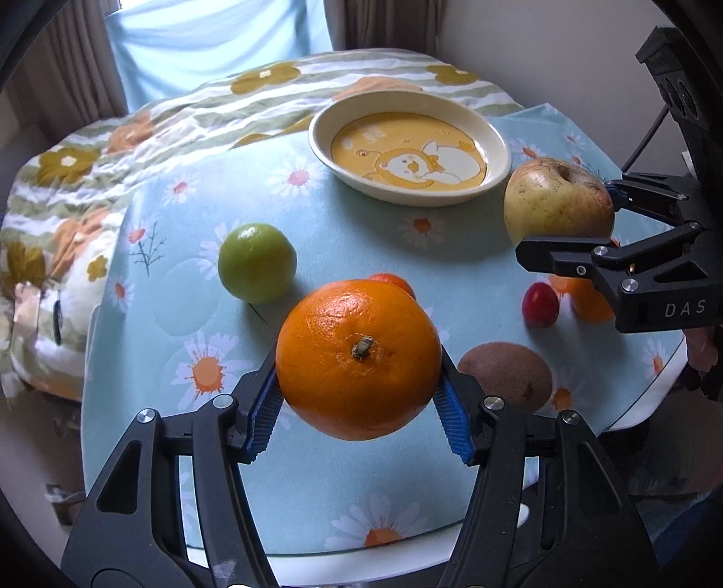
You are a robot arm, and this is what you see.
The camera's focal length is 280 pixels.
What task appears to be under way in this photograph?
Picking up fruit with grippers
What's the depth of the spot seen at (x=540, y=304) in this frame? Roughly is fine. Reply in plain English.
It's about 159 millimeters away.
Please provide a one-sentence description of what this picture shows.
Two black grippers hold fruit above a light blue, daisy-patterned table surface on which other fruit and a shallow dish with a cartoon design rest, with a bed behind it.
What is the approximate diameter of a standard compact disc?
About 12 centimetres
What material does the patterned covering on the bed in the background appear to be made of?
It appears to be made of soft woven fabric.
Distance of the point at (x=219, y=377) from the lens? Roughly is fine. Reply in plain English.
That's 161 millimeters.
